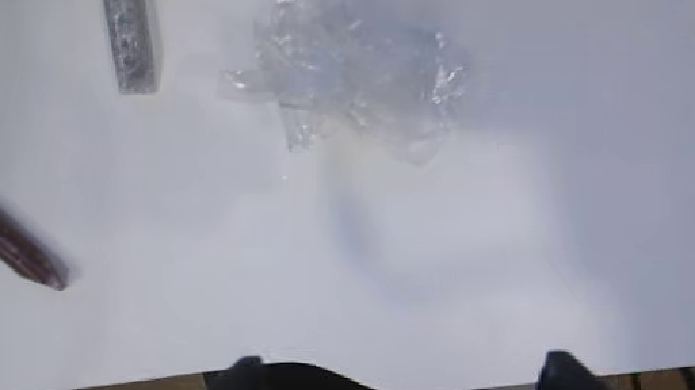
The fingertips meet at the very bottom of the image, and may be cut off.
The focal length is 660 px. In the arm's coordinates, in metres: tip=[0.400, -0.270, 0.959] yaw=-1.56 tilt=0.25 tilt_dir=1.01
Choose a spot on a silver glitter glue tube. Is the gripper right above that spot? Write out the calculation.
Silver glitter glue tube: at (123, 52)
Spot straight below the gripper: (476, 179)
Gap right in the picture: about -0.151 m
Gap up in the picture: about 0.051 m
Picture right, in the arm's axes = (cos(yaw), sin(yaw)) = (cos(-1.56), sin(-1.56)) = (0.011, -1.000)
Picture up, in the arm's axes = (-sin(yaw), cos(yaw)) = (1.000, 0.011)
Move = gap right * picture right + gap up * picture up = -0.151 * (0.011, -1.000) + 0.051 * (1.000, 0.011) = (0.049, 0.152) m
New position = tip + move = (0.400, -0.270) + (0.049, 0.152) = (0.449, -0.118) m
Length of the move = sqrt(0.049^2 + 0.152^2) = 0.160 m
Lined up (within 0.02 m)? 0.160 >= 0.02, so no
